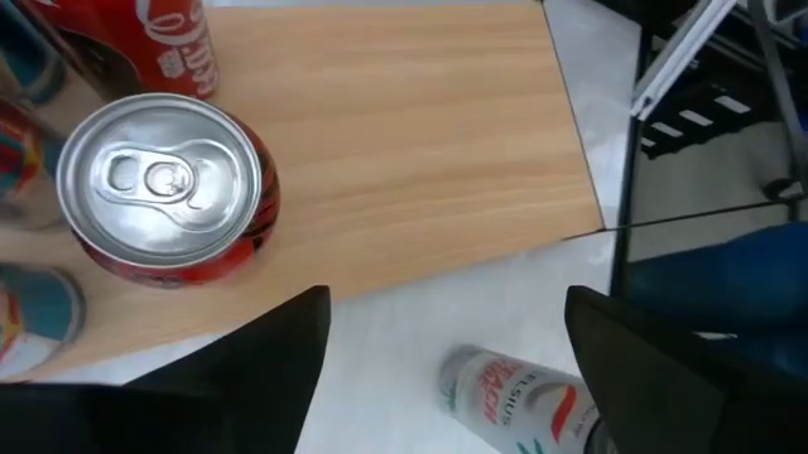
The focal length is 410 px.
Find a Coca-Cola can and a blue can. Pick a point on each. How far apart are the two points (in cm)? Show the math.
Coca-Cola can: at (167, 175), depth: about 12.1 cm
Blue can: at (41, 291), depth: about 17.3 cm
Difference across the image: about 9.6 cm
Depth difference = 17.3 - 12.1 = 5.2 cm
Distance = sqrt(difference across the image^2 + depth difference^2) = sqrt(9.6^2 + 5.2^2) = 10.9 cm
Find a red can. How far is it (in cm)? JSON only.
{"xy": [133, 43], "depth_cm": 15.7}
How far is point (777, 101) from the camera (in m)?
0.470
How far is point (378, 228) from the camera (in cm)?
26.4
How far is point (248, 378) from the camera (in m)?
0.064
